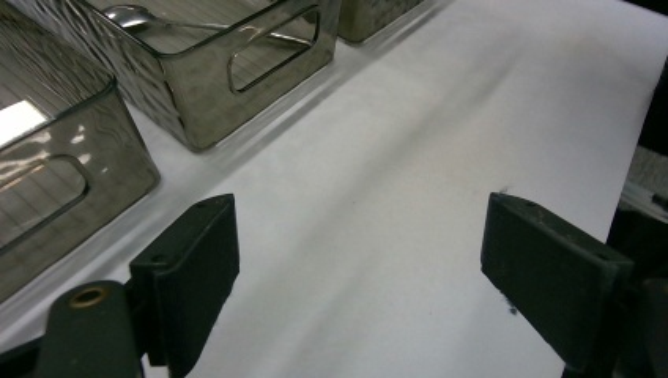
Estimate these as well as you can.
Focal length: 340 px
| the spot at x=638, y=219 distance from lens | 30.2 cm. |
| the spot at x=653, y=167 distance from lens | 110.6 cm. |
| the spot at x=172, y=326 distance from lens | 6.5 cm. |
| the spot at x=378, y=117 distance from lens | 26.6 cm. |
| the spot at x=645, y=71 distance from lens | 34.1 cm. |
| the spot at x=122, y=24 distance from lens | 28.1 cm. |
